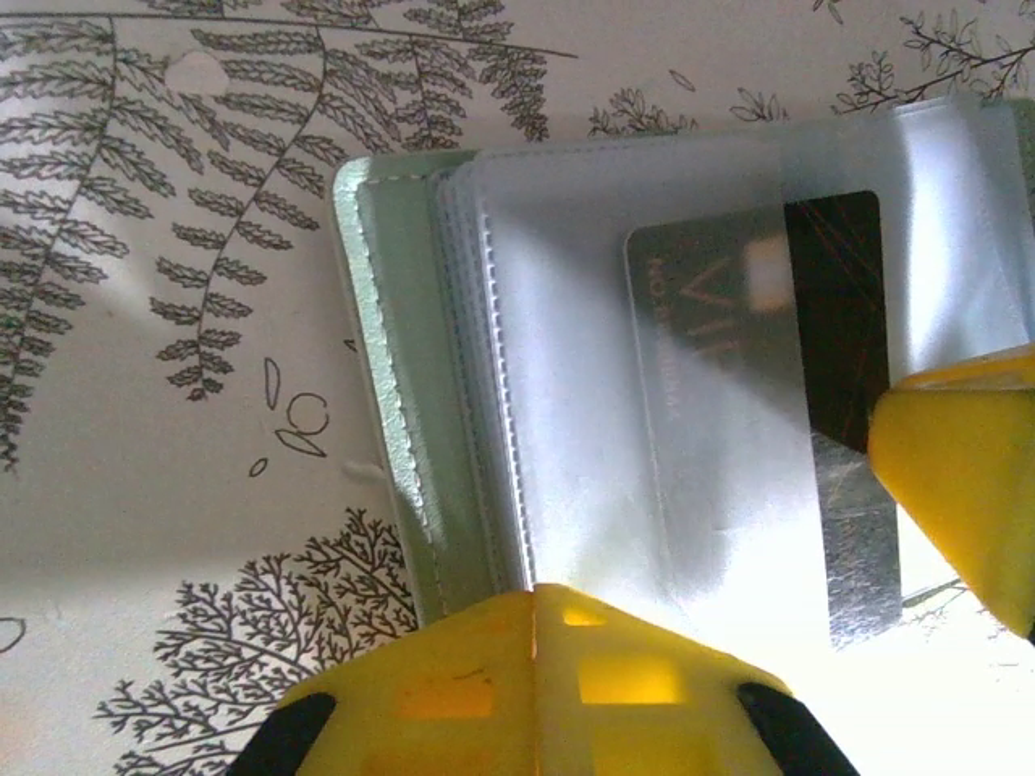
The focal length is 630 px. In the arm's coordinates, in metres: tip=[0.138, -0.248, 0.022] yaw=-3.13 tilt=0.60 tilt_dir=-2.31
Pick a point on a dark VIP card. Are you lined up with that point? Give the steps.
Dark VIP card: at (738, 290)
Going straight down, the gripper lands at: (509, 598)
Offset right in the picture ≈ 0.038 m
Offset up in the picture ≈ 0.050 m
Picture right, in the arm's axes = (cos(yaw), sin(yaw)) = (cos(-3.13), sin(-3.13)) = (-1.000, -0.012)
Picture up, in the arm's axes = (-sin(yaw), cos(yaw)) = (0.012, -1.000)
Move = offset right · picture right + offset up · picture up = 0.038 · (-1.000, -0.012) + 0.050 · (0.012, -1.000) = (-0.037, -0.050) m
Goal = tip + move = (0.138, -0.248) + (-0.037, -0.050) = (0.101, -0.298) m
Length of the move = √((-0.037)² + (-0.050)²) = 0.062 m
Lined up (within 0.02 m)? 0.062 ≥ 0.02, so no
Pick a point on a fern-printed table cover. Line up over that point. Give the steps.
Fern-printed table cover: at (199, 548)
Going straight down, the gripper lands at: (509, 598)
Offset right in the picture ≈ -0.045 m
Offset up in the picture ≈ 0.014 m
Picture right, in the arm's axes = (cos(yaw), sin(yaw)) = (cos(-3.13), sin(-3.13)) = (-1.000, -0.012)
Picture up, in the arm's axes = (-sin(yaw), cos(yaw)) = (0.012, -1.000)
Move = offset right · picture right + offset up · picture up = -0.045 · (-1.000, -0.012) + 0.014 · (0.012, -1.000) = (0.045, -0.013) m
Goal = tip + move = (0.138, -0.248) + (0.045, -0.013) = (0.183, -0.261) m
Length of the move = √(0.045² + (-0.013)²) = 0.047 m
Lined up before the move (within 0.02 m)? 0.047 ≥ 0.02, so no
